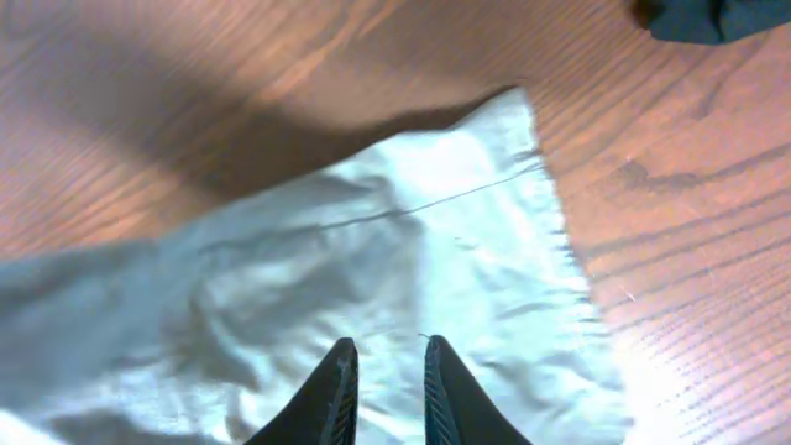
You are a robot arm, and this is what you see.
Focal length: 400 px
Is the cloth near (168, 333) farther from or closer to the camera than the garment near (710, 22)? State which.
[a] closer [b] farther
Answer: b
For lining up with the garment near (710, 22), which lateral direction is correct for the gripper?
[a] left [b] right
Answer: b
The cloth near (168, 333): which way does the garment near (710, 22) have to move to get there, right or left?
[a] left [b] right
Answer: a
From what you can see on screen, is the garment near (710, 22) up or down from the cloth near (168, 333)?
[a] down [b] up
Answer: b
